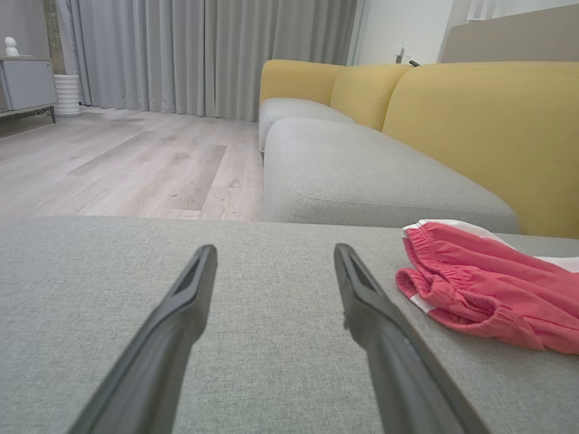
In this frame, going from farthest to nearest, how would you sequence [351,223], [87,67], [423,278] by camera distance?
[87,67] → [351,223] → [423,278]

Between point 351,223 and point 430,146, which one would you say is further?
point 430,146

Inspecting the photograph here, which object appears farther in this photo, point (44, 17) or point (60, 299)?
point (44, 17)

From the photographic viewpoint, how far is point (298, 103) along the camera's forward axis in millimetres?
2249

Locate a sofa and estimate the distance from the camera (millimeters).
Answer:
(521, 132), 776 millimeters

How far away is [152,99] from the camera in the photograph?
10.817ft

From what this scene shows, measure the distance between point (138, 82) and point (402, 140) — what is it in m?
3.074

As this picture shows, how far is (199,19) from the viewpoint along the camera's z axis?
3.047 metres

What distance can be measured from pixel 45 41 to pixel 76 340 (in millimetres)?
3403

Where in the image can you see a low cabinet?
(29,84)

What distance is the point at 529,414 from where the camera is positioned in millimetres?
181

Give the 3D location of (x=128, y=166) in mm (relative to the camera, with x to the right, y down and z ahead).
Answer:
(-899, -282, 1598)

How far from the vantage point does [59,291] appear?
22.6 cm

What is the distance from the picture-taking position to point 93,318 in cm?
20.6

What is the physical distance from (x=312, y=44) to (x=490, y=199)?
10.321ft

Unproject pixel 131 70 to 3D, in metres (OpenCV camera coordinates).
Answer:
(-1.724, -1.604, 3.155)

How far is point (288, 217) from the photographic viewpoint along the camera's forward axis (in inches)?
25.17

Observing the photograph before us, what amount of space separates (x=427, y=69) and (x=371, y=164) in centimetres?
83.6

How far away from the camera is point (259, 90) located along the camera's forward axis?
3.396 metres
